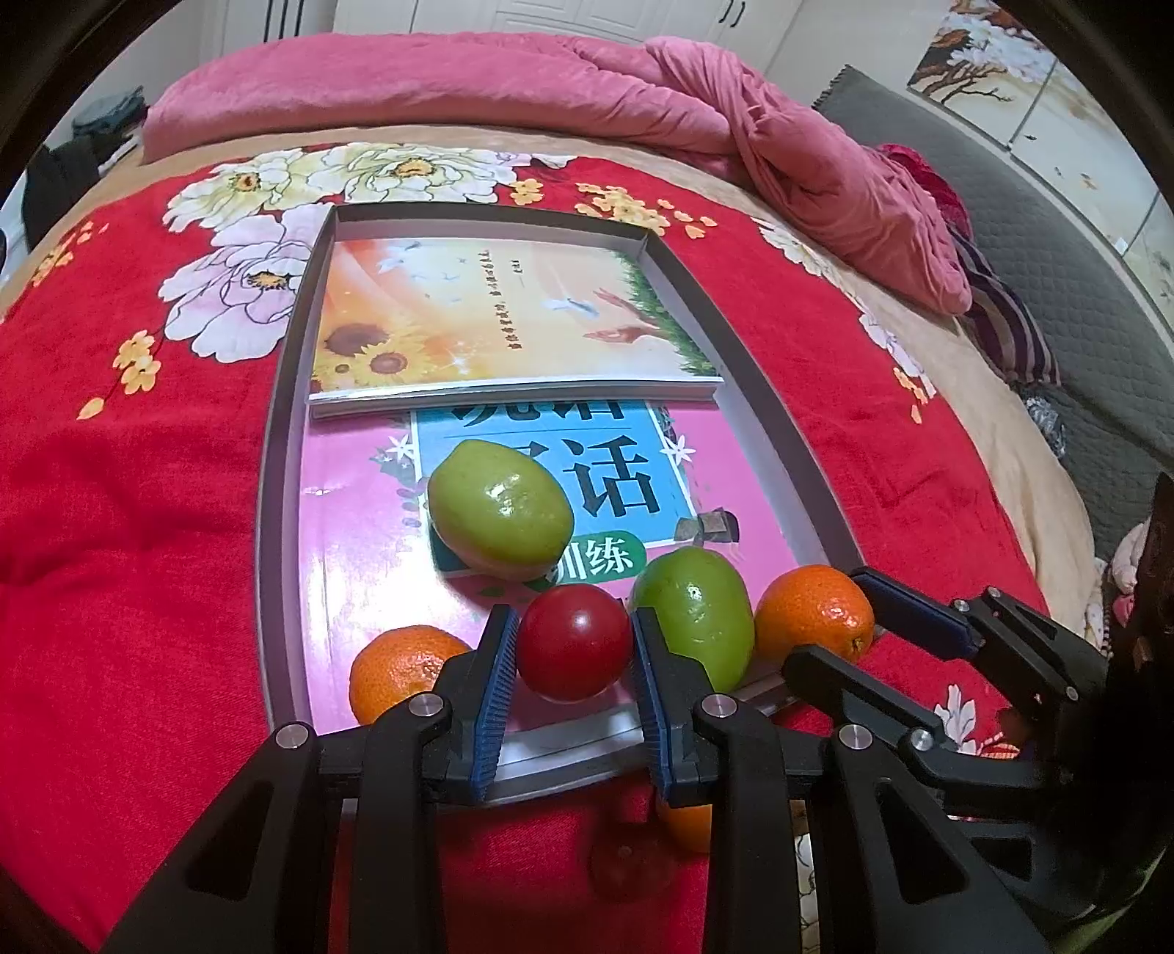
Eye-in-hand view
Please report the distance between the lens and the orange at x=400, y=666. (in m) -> 0.103 meters
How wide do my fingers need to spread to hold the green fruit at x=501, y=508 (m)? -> 0.048 meters
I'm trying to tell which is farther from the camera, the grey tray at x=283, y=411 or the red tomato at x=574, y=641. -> the grey tray
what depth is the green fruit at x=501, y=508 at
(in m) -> 0.133 meters
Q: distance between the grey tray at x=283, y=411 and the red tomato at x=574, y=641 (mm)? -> 130 millimeters
